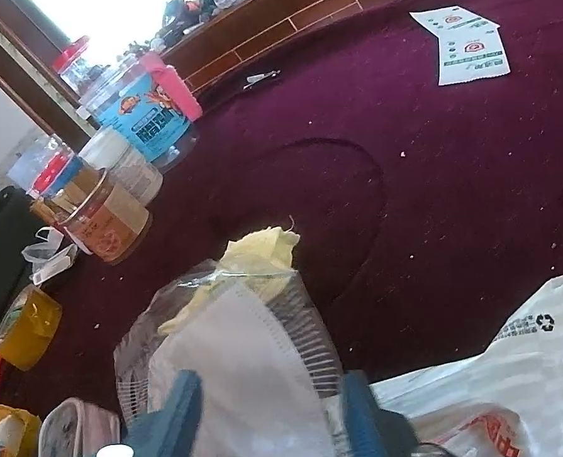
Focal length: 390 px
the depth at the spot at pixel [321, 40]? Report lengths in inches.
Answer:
About 20.9 in.
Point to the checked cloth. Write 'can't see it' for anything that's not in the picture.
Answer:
can't see it
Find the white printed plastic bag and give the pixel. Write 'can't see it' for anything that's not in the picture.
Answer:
[506, 402]
